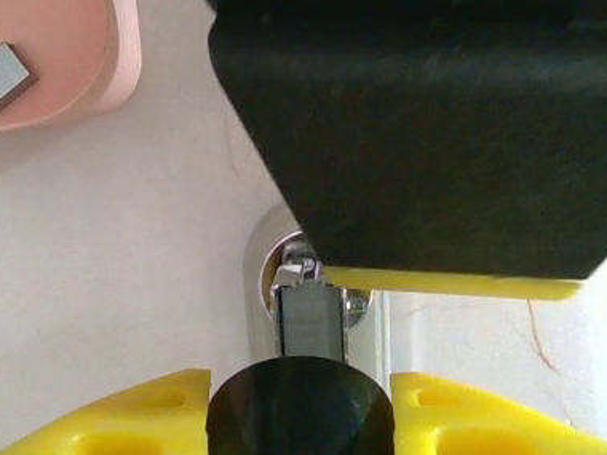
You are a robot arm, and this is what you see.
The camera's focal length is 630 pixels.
Tell me the distance between the camera and the spot at <400, 83>.

62mm.

depth check: the spot at <567, 174> vs the spot at <149, 308>, which is farther

The spot at <149, 308>.

Which is closer: the spot at <53, 209>, the spot at <305, 56>?

The spot at <305, 56>.

How far away from the viewer does the spot at <126, 7> sit?

164mm.

How far does the camera sit from the spot at <548, 441>?

70mm.

